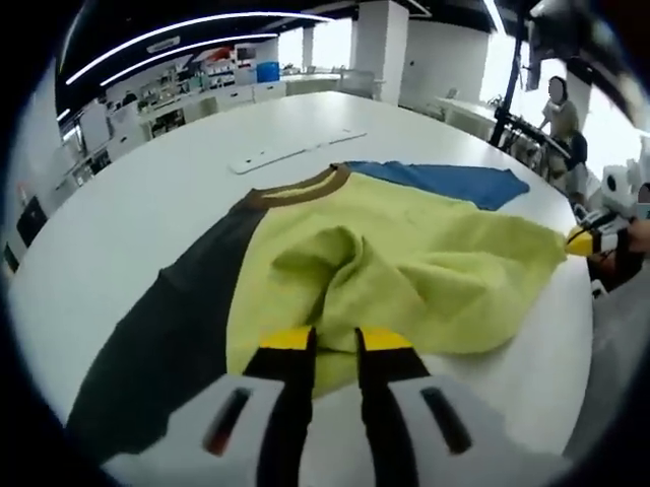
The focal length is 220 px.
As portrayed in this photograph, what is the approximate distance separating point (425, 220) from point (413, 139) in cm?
31.1

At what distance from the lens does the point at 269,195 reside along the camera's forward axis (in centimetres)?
24.1

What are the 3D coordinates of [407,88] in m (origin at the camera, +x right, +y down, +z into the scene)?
(1.713, -3.498, 3.847)

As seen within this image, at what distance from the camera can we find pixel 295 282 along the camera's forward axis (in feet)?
0.523

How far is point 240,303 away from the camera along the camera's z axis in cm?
14.8

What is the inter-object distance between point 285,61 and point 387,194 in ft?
21.074

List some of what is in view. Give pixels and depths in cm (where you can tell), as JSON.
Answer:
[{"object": "flat white strip", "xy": [295, 152], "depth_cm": 33.9}, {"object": "brown collar", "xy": [295, 191], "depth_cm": 25.0}, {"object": "white table", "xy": [121, 214]}, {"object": "desk", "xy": [469, 110], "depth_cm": 146.8}, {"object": "dark sleeve", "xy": [163, 335], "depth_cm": 12.1}]

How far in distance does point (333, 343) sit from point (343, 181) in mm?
193

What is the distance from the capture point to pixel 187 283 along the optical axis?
157 millimetres

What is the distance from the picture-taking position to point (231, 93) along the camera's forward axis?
5.033 ft

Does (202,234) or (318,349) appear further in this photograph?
(202,234)

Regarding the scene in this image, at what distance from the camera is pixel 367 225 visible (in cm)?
21.1

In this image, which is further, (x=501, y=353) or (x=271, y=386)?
(x=501, y=353)

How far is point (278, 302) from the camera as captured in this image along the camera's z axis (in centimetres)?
15.1

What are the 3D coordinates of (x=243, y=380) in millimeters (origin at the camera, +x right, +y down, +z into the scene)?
(-33, 51, 62)

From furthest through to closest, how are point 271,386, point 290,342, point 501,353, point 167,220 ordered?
point 167,220 > point 501,353 > point 290,342 > point 271,386

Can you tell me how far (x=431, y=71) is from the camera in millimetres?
3230

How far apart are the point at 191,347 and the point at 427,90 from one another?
5307mm
